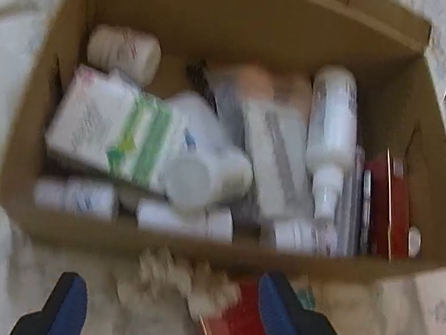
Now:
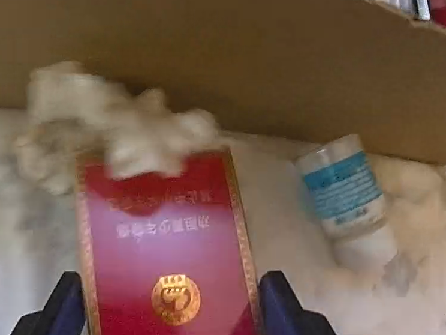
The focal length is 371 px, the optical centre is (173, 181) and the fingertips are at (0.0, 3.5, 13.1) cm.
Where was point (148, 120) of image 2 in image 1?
[207, 285]
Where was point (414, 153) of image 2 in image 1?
[350, 278]
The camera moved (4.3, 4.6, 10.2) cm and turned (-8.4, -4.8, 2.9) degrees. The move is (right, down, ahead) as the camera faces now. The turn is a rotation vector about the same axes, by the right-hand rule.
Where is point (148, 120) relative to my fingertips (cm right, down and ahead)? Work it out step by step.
In image 1: (207, 285)
Lens distortion: small
Corrected for the turn = (207, 285) rotated by (8.4, 4.8, -2.9) degrees = (241, 227)
Parallax in y = 227 - 120 = 107 px
Pixels from centre = 227 - 181 = 46 px
Depth = (focal length * move down - pixels from centre * move ahead) / parallax = (371 * 4.6 - 46 * 10.2) / 107 = (1706.6 - 469.2) / 107 = 1237.4 / 107 = 11.6 cm
Right of the camera = (x - centre x) * depth / focal length = (148 - 173) * 11.6 / 371 = -0.8 cm
Down from the camera = (y - centre y) * depth / focal length = (120 - 181) * 11.6 / 371 = -1.9 cm
From the fingertips = (right, down, depth) - fingertips = (-0.8, -1.9, 11.6) - (0.0, 3.5, 13.1) = (-0.8, -5.4, -1.5) cm
Between the fingers? no
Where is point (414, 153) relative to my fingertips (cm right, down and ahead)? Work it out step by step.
In image 1: (350, 278)
Lens distortion: too large to triangulate
Estimated depth ~ 15.1 cm
Right of the camera ~ 11.6 cm
Down from the camera ~ -1.4 cm
From the fingertips = (right, down, depth) - fingertips = (11.6, -1.4, 15.1) - (0.0, 3.5, 13.1) = (11.6, -4.9, 2.0) cm
Between the fingers? no
